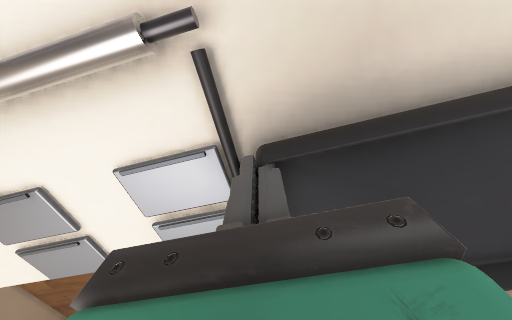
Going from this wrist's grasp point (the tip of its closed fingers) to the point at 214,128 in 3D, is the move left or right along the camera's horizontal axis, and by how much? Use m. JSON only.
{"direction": "left", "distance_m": 0.036}

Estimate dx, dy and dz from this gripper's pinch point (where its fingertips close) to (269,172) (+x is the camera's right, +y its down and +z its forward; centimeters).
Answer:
(0.6, 0.5, -3.6)

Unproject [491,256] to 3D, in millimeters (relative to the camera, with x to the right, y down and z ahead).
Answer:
(281, 115, 220)

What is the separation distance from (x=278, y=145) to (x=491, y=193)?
214mm

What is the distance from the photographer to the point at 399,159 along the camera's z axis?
0.521 ft

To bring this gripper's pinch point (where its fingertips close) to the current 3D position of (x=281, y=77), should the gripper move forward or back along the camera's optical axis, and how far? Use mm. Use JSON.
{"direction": "back", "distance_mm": 20}

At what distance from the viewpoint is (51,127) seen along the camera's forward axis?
151 mm

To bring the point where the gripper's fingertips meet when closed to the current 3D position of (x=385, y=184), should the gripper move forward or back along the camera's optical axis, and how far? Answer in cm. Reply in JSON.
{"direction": "forward", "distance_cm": 1.8}

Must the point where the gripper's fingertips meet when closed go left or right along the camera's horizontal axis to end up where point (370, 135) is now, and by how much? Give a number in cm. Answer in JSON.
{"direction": "right", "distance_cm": 7.2}

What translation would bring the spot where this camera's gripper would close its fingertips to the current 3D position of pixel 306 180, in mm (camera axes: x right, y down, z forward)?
(44, 16, 17)

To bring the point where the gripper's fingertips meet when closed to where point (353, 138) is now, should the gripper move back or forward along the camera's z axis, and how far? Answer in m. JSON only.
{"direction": "back", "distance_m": 0.031}

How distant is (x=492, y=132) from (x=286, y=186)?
0.169m

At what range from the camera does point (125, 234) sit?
0.210 m

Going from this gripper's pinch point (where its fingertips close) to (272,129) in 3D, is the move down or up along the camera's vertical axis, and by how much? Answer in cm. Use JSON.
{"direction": "up", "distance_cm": 2.8}

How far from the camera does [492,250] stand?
0.704 feet

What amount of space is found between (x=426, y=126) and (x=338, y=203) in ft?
0.317

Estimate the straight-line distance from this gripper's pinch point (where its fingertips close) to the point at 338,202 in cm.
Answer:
9.3

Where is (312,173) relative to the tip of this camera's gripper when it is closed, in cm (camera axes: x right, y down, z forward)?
(4.9, 0.9, 1.3)

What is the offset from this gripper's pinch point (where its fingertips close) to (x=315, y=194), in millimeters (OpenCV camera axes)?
(55, 30, 24)

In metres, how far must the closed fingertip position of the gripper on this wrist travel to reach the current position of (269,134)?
0.026
